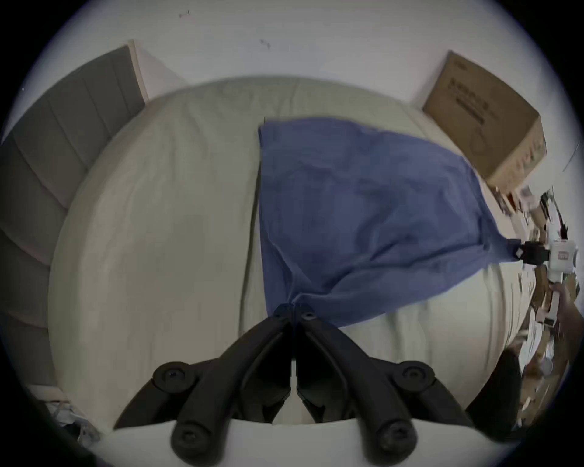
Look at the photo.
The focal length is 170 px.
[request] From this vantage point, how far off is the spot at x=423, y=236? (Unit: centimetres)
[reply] About 21.6 cm
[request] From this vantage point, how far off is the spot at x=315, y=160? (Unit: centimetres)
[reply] About 24.8 cm
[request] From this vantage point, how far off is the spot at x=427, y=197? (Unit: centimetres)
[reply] About 25.5 cm
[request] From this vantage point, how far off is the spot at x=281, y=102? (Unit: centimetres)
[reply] About 36.5 cm
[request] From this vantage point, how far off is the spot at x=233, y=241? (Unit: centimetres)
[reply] About 18.5 cm
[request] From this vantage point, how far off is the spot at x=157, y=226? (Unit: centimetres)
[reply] About 18.4 cm
